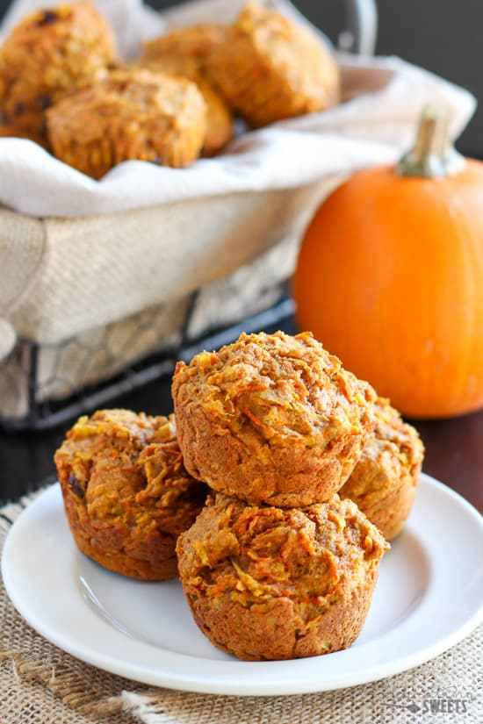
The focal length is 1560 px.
Judging by depth only, is the pumpkin stem nearer to the viewer than the spot at pixel 299,472?
No.
What is the distance between the camera and the muffin at 280,577? Reply in plain English.
Somewhere near 55.2 centimeters.
Compare the spot at pixel 84,379 with the stack of muffin at 250,495: which one is closer to the camera? Reply in plain English.
The stack of muffin at 250,495 is the nearer one.
depth from camera for the spot at pixel 39,100
Reply in plain English.
Somewhere near 80.6 centimeters.
How distant is the pumpkin stem at 431,148 from the stack of muffin at 250,495? Reply in plain English.
approx 31.0 centimeters
Can you tell how far the spot at pixel 326,94 is from the camera? Reply in plain English.
Roughly 87.0 centimeters.
What's the 3D distance the spot at pixel 326,94 to the muffin at 280,577? Reply in plain English.
My estimate is 39.2 centimeters.
